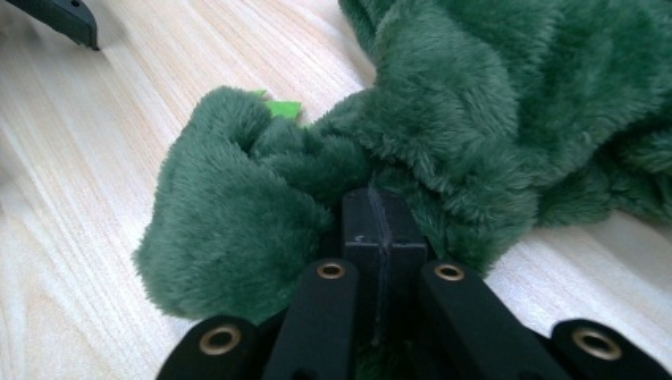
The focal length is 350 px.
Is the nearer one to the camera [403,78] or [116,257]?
[403,78]

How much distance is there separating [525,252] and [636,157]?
4.1 cm

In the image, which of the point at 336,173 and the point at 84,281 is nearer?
the point at 336,173

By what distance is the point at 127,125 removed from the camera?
15.1 cm

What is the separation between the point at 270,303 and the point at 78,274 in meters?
0.090

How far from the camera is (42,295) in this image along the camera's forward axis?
0.124 meters

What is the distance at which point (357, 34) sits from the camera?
145 millimetres

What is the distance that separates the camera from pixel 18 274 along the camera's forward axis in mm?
129

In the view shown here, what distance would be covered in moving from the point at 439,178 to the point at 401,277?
0.089 ft

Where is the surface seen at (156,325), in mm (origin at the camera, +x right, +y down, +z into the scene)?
(-61, 46, 116)

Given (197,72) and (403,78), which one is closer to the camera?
(403,78)

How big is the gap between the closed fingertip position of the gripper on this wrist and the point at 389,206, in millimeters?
25

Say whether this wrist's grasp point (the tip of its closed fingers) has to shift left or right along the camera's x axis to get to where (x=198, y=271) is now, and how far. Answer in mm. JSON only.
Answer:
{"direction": "left", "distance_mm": 41}

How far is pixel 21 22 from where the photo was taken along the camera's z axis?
18.8 cm

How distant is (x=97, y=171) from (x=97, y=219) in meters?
0.022

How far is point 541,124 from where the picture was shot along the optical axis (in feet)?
0.296

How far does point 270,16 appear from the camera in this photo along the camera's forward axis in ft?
0.552

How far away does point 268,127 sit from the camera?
97 millimetres

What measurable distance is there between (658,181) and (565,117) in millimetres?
34

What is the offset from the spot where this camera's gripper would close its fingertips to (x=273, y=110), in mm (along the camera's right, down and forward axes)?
(-35, -40, 31)

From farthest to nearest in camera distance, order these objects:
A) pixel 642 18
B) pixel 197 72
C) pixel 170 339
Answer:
pixel 197 72 > pixel 170 339 > pixel 642 18

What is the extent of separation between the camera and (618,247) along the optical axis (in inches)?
4.35

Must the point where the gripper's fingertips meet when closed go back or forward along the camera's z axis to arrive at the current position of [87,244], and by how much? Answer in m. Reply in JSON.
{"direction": "forward", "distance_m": 0.018}

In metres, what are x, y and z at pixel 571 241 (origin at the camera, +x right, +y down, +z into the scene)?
(0.078, 0.017, 0.113)

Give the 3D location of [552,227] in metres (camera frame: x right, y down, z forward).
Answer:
(0.072, 0.012, 0.114)

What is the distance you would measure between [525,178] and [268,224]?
0.068 metres

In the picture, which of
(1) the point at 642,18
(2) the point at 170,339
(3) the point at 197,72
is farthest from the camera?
(3) the point at 197,72
